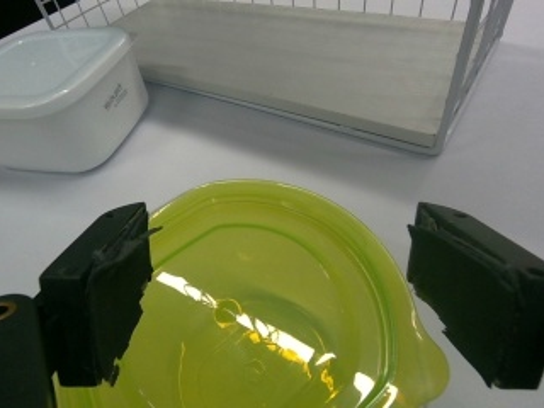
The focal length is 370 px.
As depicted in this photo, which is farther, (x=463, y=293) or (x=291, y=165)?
(x=291, y=165)

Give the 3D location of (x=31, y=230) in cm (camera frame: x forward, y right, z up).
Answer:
(23.3, -15.9, -1.7)

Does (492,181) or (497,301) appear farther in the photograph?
(492,181)

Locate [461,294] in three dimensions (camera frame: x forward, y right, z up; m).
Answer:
(0.080, 0.040, -0.019)

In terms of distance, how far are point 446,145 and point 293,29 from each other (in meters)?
0.19

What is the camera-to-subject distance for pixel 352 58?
0.953ft

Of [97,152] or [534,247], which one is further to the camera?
[97,152]

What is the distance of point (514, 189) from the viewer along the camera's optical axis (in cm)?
20.4

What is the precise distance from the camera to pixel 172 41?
0.36 meters

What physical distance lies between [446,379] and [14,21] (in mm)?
735

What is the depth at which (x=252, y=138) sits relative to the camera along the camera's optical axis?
26.4 cm

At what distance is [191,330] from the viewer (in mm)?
152

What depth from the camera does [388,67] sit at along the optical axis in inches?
10.82

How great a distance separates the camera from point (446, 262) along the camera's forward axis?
84 millimetres

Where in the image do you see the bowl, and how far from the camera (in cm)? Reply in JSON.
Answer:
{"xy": [271, 288], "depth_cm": 16.1}

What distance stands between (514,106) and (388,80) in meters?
0.08

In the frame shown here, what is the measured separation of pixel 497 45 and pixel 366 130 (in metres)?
0.15

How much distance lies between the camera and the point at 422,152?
0.747 ft
